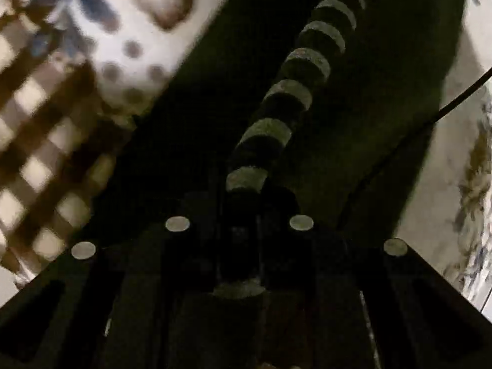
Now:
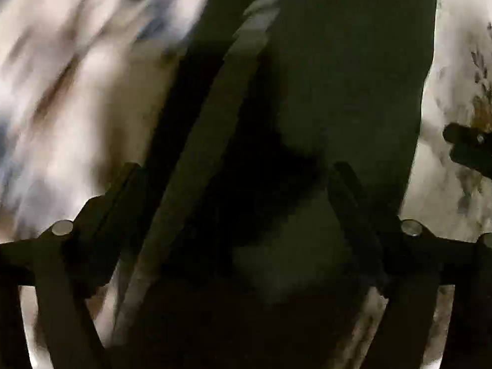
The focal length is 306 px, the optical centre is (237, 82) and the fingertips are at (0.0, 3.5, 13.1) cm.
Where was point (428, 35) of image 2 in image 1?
[455, 45]
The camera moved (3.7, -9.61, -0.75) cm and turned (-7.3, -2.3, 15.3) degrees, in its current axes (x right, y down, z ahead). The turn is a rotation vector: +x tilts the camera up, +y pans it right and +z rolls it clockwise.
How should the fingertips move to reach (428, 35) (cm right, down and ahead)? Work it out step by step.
Same point in image 1: (455, 45)
Lens distortion: too large to triangulate
Estimated depth ≈ 26.9 cm
Right of the camera ≈ 19.8 cm
Down from the camera ≈ -4.9 cm
From the fingertips = (right, down, depth) - fingertips = (19.8, -4.9, 26.9) - (0.0, 3.5, 13.1) = (19.8, -8.4, 13.8) cm
Between the fingers? no
